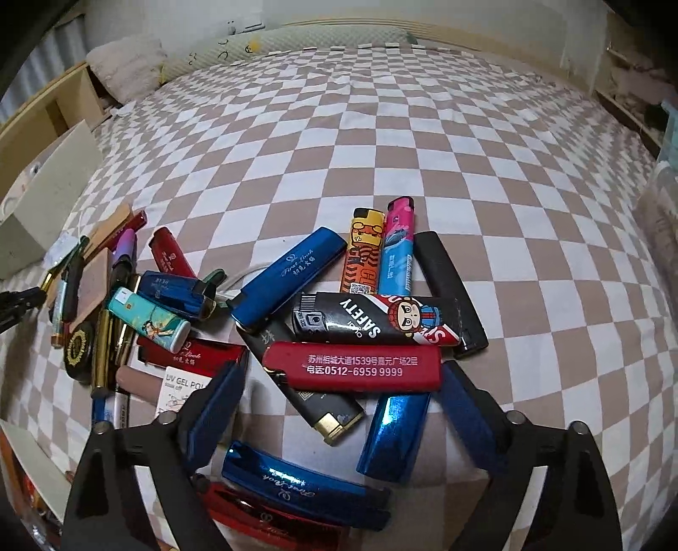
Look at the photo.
<question>What's the camera's distance to the spot at pixel (516, 274)? (in metres) A rough figure will do.</question>
<answer>roughly 0.15 meters</answer>
<question>Find the real distance, not the image one, between the spot at pixel (516, 274) and the spot at pixel (168, 108). (in metres) A rough figure will do.</question>
<answer>roughly 0.71 meters</answer>
<question>What depth does the camera see the spot at pixel (176, 229) at? (in metres) A rough figure will do.</question>
<answer>roughly 0.19 meters</answer>
